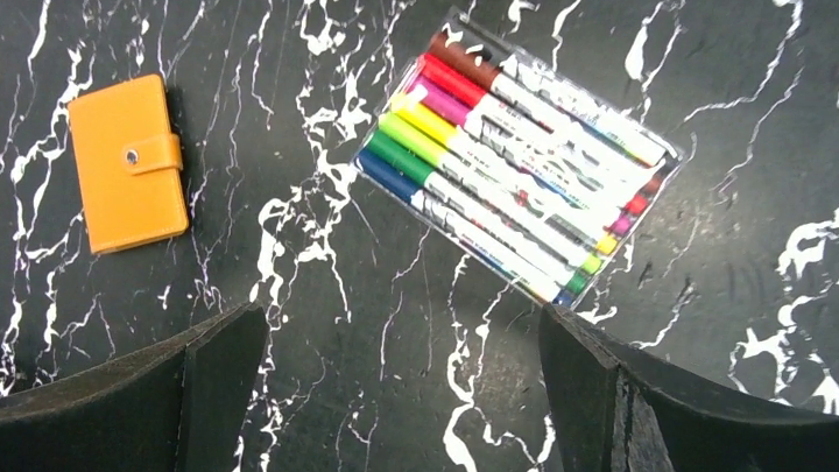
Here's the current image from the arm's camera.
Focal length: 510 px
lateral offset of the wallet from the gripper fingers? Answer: left: 183 millimetres
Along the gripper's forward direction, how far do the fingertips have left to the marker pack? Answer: 130 millimetres
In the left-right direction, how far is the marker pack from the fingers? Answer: right: 52 millimetres
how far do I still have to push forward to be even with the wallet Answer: 186 millimetres
